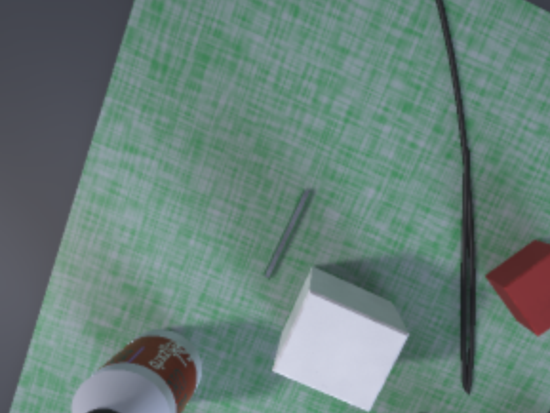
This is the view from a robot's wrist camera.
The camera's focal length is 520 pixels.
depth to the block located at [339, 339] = 272 mm
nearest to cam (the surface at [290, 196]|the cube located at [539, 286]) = The cube located at [539, 286]
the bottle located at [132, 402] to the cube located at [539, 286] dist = 242 mm
